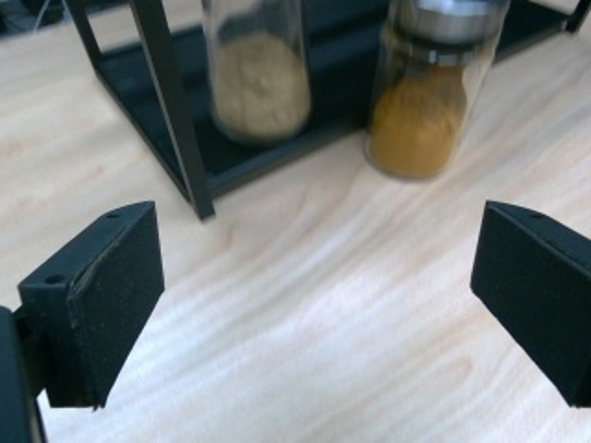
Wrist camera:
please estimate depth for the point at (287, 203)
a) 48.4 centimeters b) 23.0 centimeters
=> b
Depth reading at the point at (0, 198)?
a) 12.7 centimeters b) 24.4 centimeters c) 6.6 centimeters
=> b
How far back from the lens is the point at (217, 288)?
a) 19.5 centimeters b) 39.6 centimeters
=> a
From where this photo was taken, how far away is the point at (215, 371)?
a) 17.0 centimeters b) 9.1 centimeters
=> a
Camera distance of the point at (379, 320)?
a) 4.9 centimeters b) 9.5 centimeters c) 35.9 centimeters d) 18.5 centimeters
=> d
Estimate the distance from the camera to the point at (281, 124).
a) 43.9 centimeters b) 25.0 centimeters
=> b
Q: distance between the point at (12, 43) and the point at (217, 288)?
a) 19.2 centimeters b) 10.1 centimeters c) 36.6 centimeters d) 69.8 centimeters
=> c
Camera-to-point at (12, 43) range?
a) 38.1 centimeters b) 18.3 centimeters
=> a
